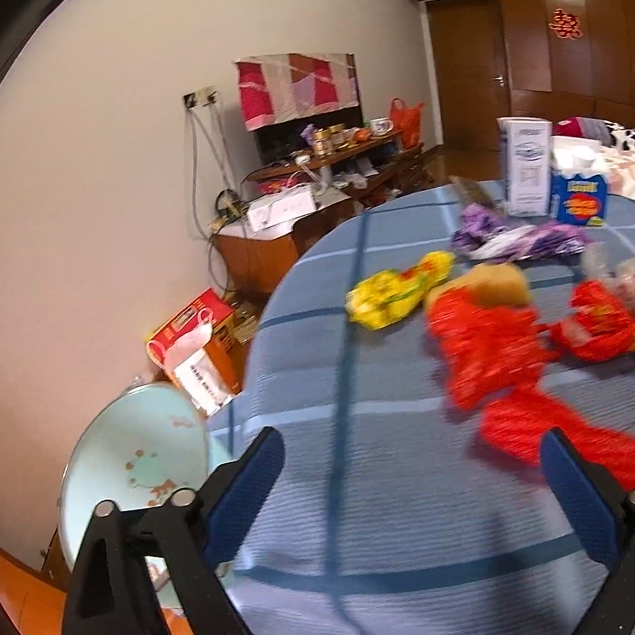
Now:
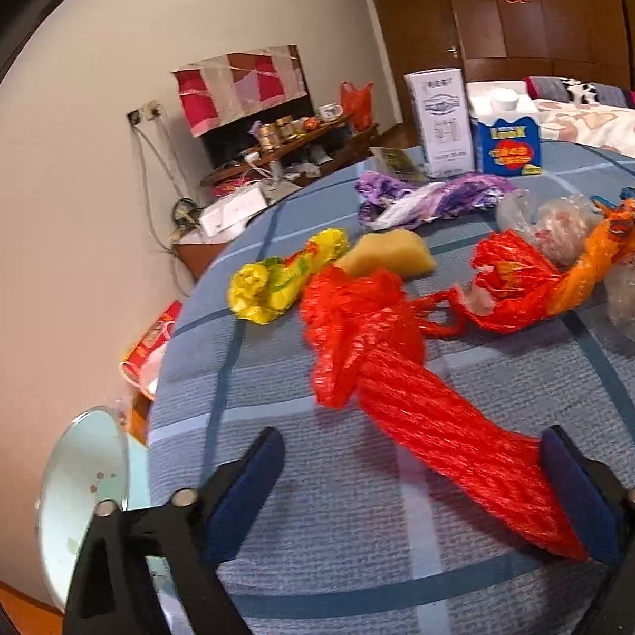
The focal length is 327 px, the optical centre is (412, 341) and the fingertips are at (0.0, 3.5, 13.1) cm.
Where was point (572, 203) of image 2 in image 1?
out of view
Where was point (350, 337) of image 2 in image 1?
[492, 354]
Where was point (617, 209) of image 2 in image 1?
out of view
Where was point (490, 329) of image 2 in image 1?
[584, 357]
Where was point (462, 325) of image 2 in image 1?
[561, 352]
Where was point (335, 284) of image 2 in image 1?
[473, 306]
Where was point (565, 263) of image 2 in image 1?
out of view
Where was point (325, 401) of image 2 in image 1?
[462, 403]
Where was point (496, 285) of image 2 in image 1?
[591, 323]
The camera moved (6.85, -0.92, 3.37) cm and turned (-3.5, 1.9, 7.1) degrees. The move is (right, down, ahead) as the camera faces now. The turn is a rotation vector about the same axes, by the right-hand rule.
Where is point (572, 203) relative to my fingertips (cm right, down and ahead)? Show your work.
Match in image 1: out of view, so can't triangulate
Depth ≈ 17.6 cm
Right of the camera ≈ 10.2 cm
Down from the camera ≈ -8.7 cm
Offset = (right, down, depth) − fingertips = (10.2, -8.7, 17.6) − (0.0, 3.5, 13.1) = (10.2, -12.2, 4.5) cm
Between the fingers? no
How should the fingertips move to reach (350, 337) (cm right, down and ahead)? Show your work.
Match in image 1: (492, 354)
Lens distortion: small
Corrected for the turn = (492, 354) rotated by (3.5, -1.9, -7.1) degrees = (480, 325)
Parallax in x = 480 − 350 = 130 px
Pixels from centre = 480 − 412 = 68 px
Depth = (focal length × move right − pixels from centre × move ahead) ÷ parallax = (327 × 6.85 − 68 × 3.37) ÷ 130 = (2239.95 − 229.16) ÷ 130 = 2010.79 ÷ 130 = 15.5 cm
Right of the camera = (x − centre x) × depth ÷ focal length = (350 − 412) × 15.5 ÷ 327 = -2.9 cm
Down from the camera = (y − centre y) × depth ÷ focal length = (337 − 341) × 15.5 ÷ 327 = -0.2 cm
Offset = (right, down, depth) − fingertips = (-2.9, -0.2, 15.5) − (0.0, 3.5, 13.1) = (-2.9, -3.7, 2.4) cm
Between the fingers? no
